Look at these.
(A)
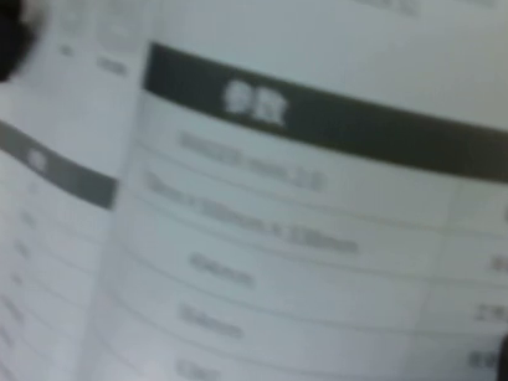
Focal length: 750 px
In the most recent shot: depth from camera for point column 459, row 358 ~12.0 centimetres.
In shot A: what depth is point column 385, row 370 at ~12.1 centimetres.
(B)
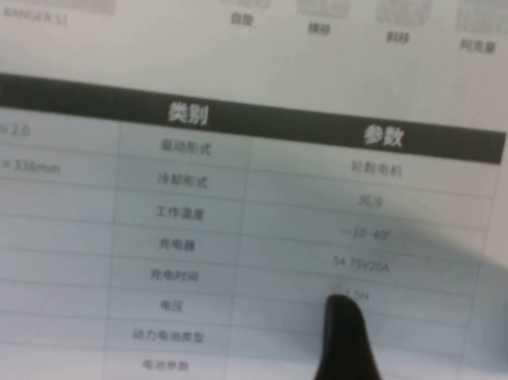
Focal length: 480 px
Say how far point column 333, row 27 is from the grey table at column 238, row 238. ~5.6 centimetres.
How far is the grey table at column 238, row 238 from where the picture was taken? ~12.1 centimetres.
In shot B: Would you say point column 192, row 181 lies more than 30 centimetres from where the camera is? No.
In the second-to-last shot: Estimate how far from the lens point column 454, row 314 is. ~11.8 centimetres.
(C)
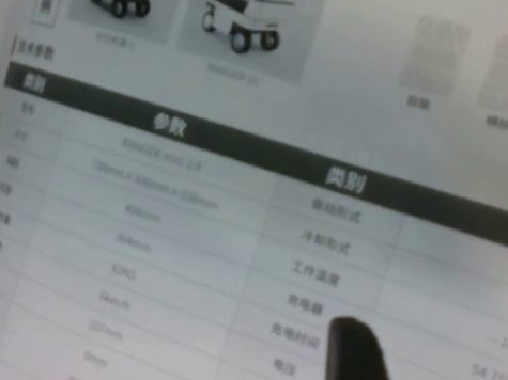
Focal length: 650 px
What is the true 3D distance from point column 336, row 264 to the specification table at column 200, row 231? ~3.7 centimetres.
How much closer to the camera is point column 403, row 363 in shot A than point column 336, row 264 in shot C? 4.3 centimetres.
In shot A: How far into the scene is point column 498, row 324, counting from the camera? ~11.8 centimetres.
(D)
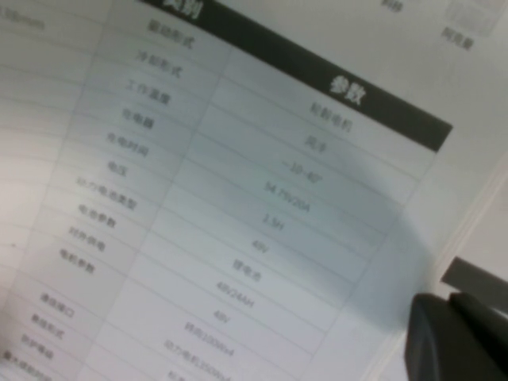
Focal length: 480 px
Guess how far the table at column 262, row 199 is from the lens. ~13.5 centimetres.
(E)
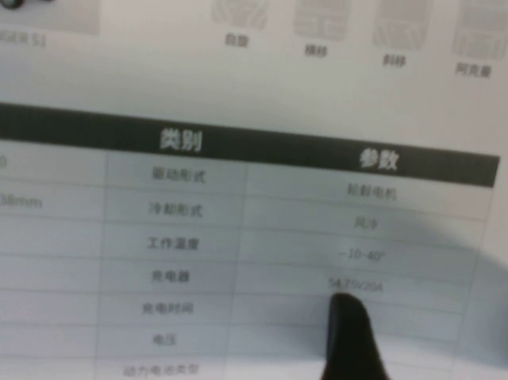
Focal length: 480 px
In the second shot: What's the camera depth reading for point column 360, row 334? ~9.5 centimetres.
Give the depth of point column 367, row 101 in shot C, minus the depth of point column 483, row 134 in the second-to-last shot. 4.1 centimetres.
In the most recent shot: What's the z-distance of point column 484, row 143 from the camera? ~11.3 centimetres.
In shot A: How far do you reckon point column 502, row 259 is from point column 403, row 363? ~2.3 centimetres.
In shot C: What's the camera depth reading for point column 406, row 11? ~16.2 centimetres.
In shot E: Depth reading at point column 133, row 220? ~10.9 centimetres.
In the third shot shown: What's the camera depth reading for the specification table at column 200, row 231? ~17.3 centimetres.
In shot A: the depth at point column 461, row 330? ~11.9 centimetres.
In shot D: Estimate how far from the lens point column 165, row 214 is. ~14.1 centimetres.
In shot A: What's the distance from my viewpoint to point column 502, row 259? ~11.7 centimetres.
